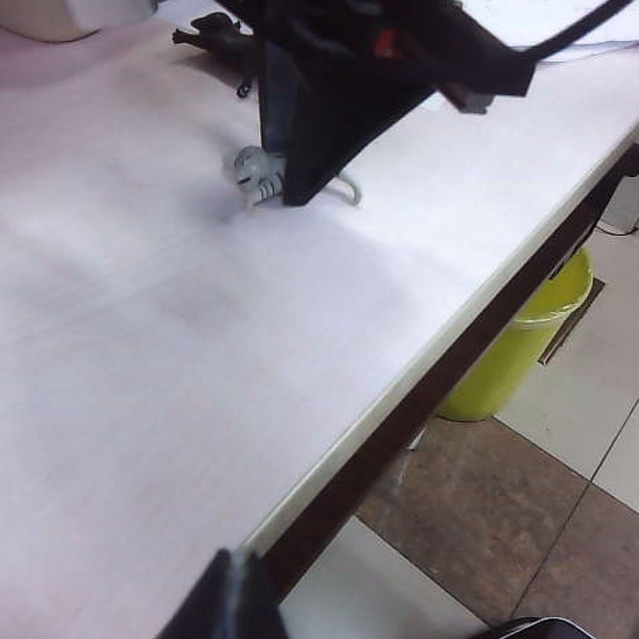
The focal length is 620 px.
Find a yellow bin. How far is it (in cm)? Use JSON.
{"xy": [527, 337], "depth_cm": 84.6}
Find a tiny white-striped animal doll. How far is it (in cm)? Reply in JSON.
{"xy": [255, 166], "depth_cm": 24.7}
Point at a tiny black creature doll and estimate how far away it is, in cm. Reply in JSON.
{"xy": [210, 36], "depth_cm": 31.6}
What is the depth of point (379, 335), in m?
0.216
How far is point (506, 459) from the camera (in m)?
0.990
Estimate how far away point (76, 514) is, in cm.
17.1
